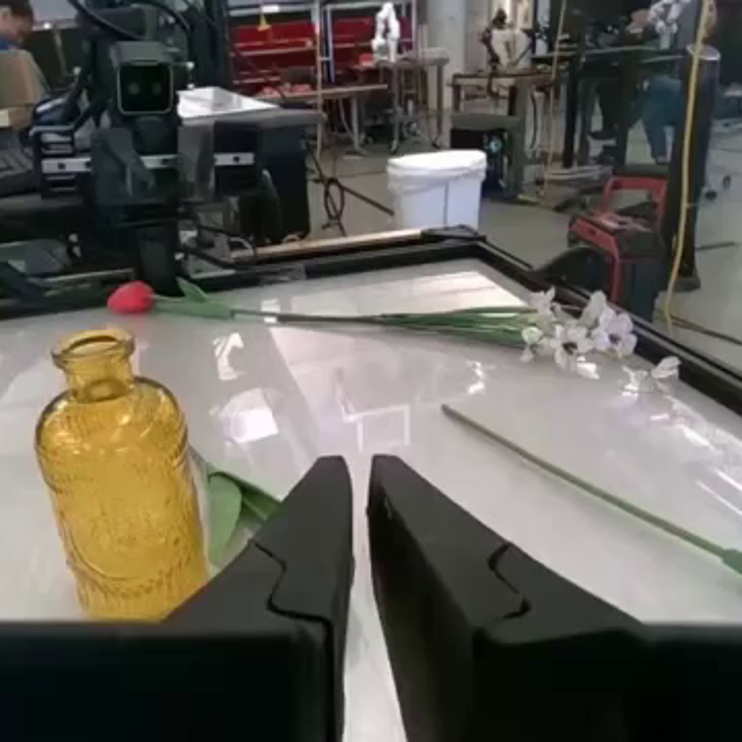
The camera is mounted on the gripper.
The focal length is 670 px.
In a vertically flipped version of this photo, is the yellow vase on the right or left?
left
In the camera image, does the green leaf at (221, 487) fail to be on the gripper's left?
no
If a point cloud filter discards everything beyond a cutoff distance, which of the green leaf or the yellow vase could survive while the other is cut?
the yellow vase
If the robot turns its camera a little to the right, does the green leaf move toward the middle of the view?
no
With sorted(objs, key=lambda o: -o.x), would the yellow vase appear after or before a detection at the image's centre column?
after
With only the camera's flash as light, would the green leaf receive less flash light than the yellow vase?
yes
